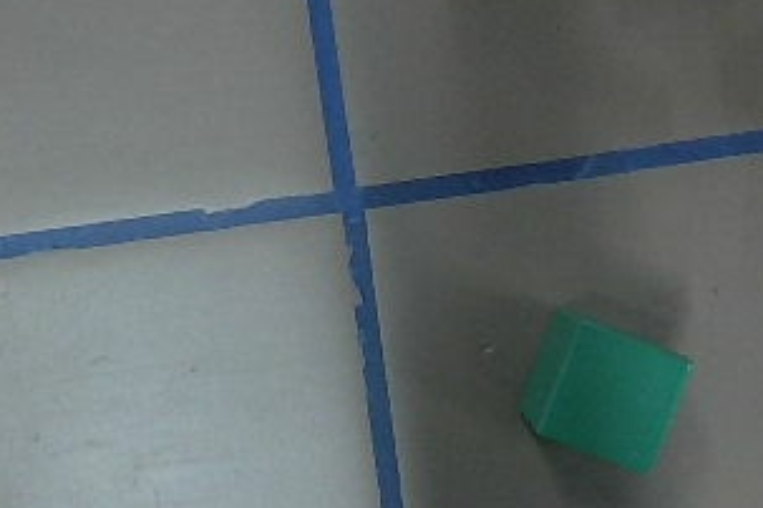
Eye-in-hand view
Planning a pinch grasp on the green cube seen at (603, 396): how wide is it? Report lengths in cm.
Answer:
approx. 5.7 cm
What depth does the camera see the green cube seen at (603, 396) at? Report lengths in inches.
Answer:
approx. 18.3 in
